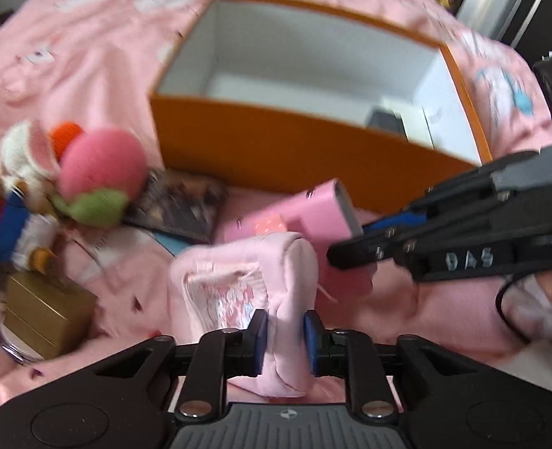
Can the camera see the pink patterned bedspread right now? Yes
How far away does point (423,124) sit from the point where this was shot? 13.9 inches
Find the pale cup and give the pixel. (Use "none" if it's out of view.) none
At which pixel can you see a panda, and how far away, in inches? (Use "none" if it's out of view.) none
